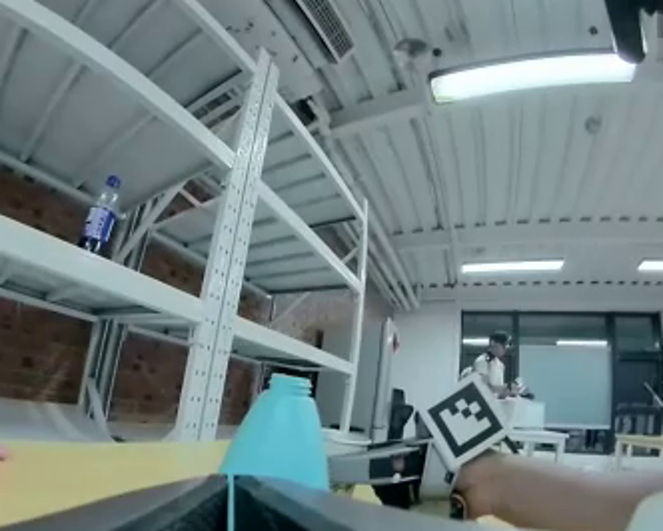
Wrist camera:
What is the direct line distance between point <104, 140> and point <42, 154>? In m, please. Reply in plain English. That's roughly 0.27 m.
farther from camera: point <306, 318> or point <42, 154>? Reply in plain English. Point <306, 318> is the farther one.
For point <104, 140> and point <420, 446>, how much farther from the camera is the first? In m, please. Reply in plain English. Around 0.43 m, I think.
